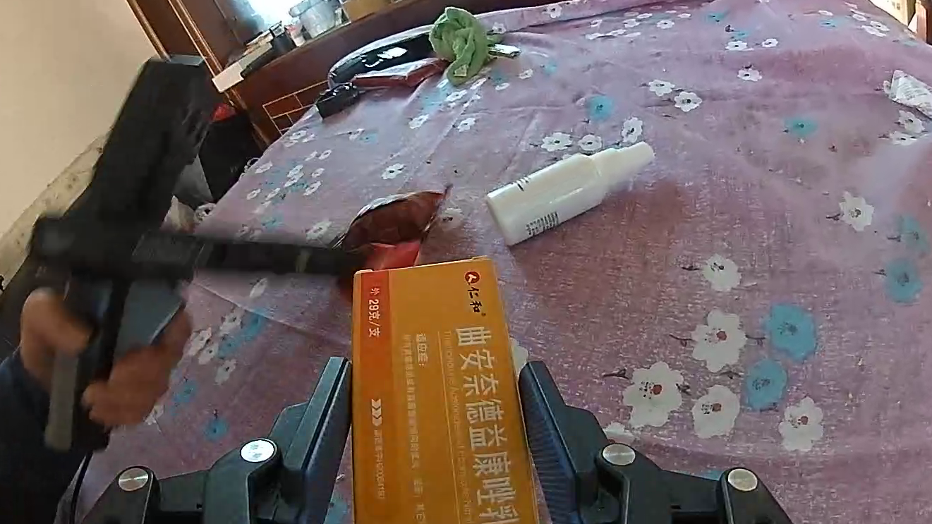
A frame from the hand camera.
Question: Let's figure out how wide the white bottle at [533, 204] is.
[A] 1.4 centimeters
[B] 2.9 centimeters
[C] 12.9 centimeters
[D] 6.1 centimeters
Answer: [B] 2.9 centimeters

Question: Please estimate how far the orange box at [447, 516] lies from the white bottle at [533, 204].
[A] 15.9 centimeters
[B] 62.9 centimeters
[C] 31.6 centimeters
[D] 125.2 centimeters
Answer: [A] 15.9 centimeters

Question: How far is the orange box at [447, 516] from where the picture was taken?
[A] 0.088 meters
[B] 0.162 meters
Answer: [A] 0.088 meters

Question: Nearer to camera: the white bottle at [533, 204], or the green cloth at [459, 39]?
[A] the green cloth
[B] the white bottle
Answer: [B] the white bottle

